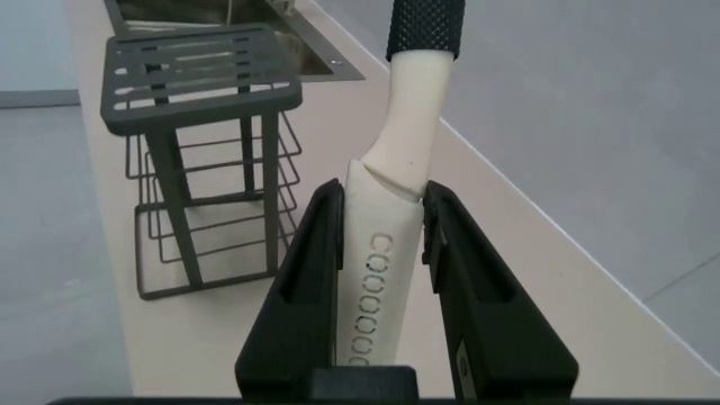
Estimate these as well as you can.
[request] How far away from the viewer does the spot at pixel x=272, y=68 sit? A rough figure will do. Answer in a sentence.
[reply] Looking through the camera, the spot at pixel x=272, y=68 is about 0.25 m away.
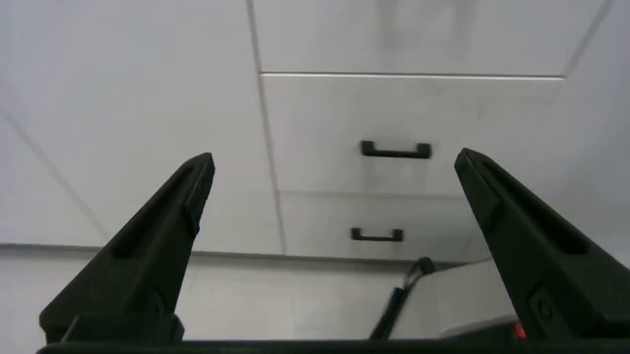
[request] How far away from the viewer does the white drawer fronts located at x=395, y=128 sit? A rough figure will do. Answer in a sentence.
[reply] Looking through the camera, the white drawer fronts located at x=395, y=128 is about 0.47 m away.
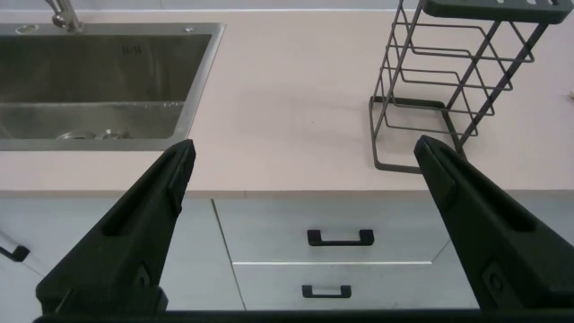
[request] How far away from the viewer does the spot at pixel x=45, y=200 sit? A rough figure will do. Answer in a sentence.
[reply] Looking through the camera, the spot at pixel x=45, y=200 is about 0.41 m away.
